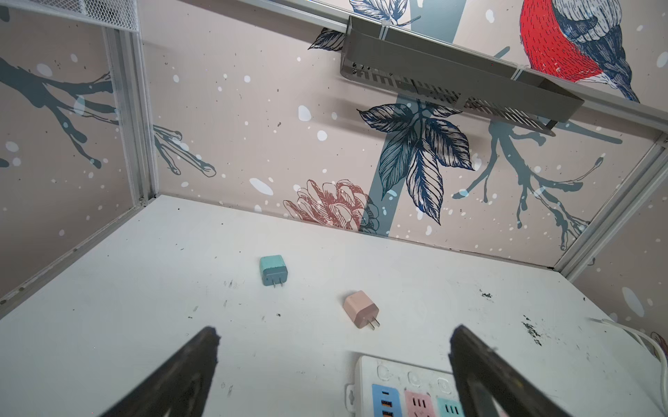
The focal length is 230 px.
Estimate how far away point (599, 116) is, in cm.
54.7
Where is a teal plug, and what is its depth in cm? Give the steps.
Pixel: (272, 265)
Edge pixels: (261, 273), (286, 268)
Size in the image = sqrt((286 - 261)^2 + (273 - 268)^2) = 25 px
True size ≈ 4.3 cm
Distance = focal length * true size / size in the image = 230 * 4.3 / 25 = 39.6 cm
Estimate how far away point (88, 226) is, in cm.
46.1
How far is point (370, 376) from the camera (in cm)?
29.6
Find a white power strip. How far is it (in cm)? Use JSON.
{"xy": [395, 390], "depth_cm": 28.9}
